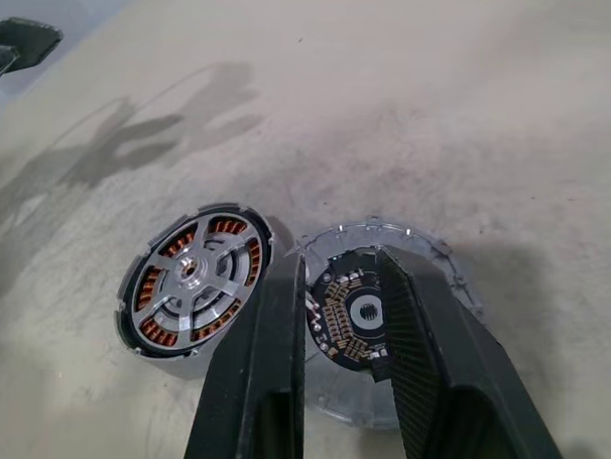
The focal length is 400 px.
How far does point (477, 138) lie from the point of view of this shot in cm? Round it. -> 21 centimetres
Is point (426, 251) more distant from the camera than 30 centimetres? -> nope
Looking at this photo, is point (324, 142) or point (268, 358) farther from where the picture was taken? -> point (324, 142)
